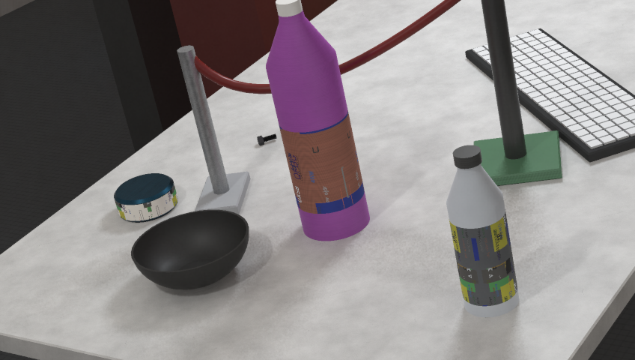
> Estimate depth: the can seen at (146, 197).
197cm.
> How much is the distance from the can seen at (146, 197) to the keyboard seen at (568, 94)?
61cm.
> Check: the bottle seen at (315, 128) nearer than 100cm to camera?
No.
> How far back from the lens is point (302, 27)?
173cm.
